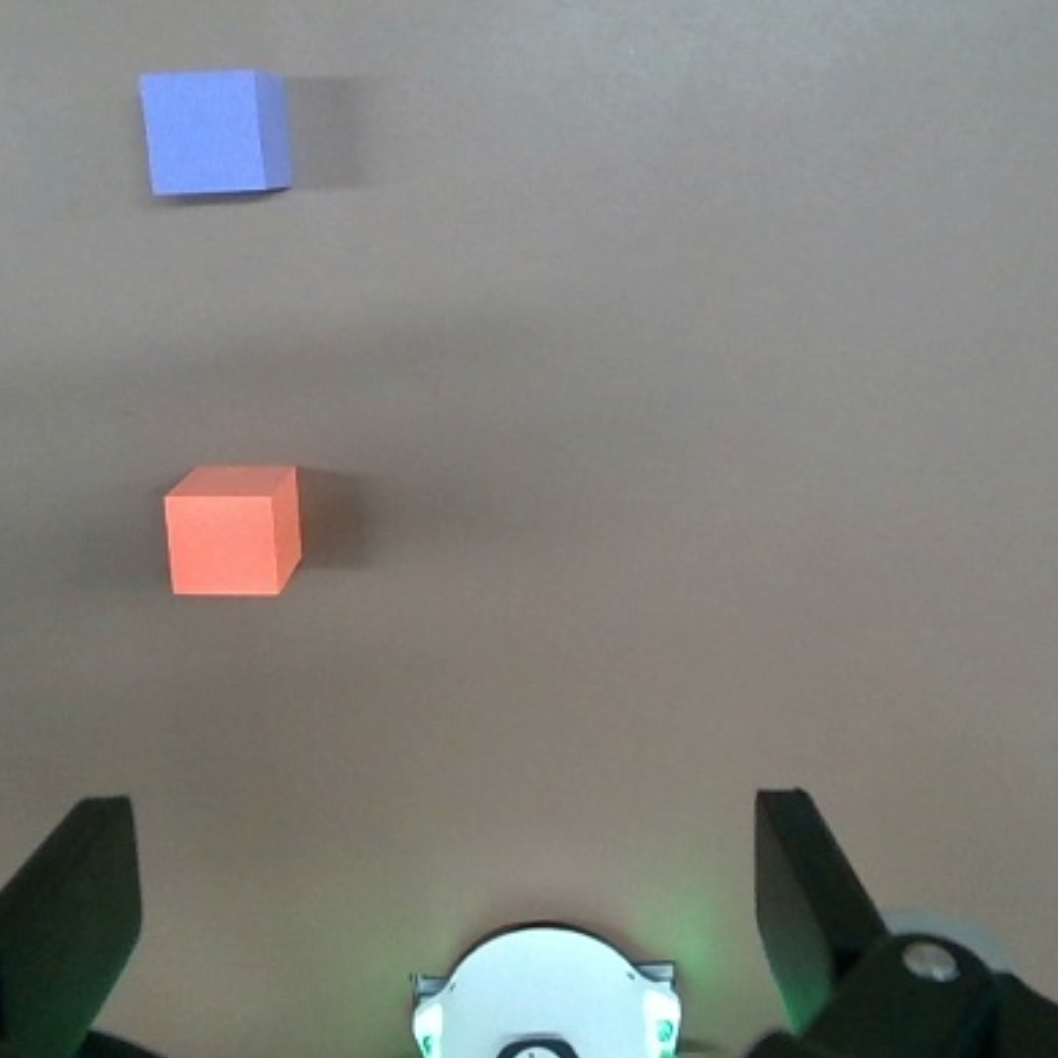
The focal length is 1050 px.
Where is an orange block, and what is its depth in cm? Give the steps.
Location: (231, 530)
Edge pixels: (166, 531), (302, 531)
Span in pixels = 302 - 166 = 136 px
True span: about 7.8 cm
Distance from the camera = focal length * true span / span in pixels = 1050 * 7.8 / 136 = 60.2 cm
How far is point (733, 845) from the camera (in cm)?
70.9
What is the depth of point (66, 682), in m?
0.691
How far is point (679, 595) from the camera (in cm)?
66.2
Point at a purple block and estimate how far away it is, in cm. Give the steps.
Location: (215, 131)
Edge pixels: (213, 72), (218, 197)
Span in pixels = sqrt((218 - 213)^2 + (197 - 72)^2) = 125 px
True span: about 6.2 cm
Distance from the camera = focal length * true span / span in pixels = 1050 * 6.2 / 125 = 52.1 cm
